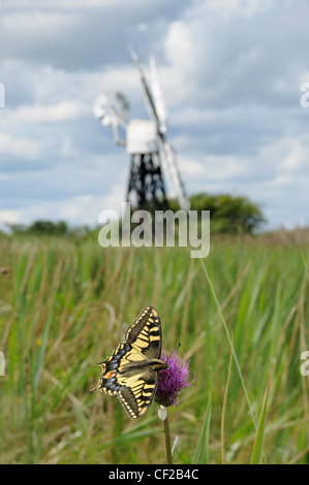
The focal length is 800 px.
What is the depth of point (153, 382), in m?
0.49
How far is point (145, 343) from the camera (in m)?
0.53
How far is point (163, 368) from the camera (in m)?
0.49
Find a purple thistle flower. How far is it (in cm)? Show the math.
Pixel: (172, 379)
Edges: (165, 407), (175, 349)
Size in the image = √((175 − 165)² + (407 − 349)²) = 59 px
Actual size ≈ 3.7 cm
Depth = focal length × actual size ÷ size in the image = 800 × 3.7 ÷ 59 = 50.2 cm
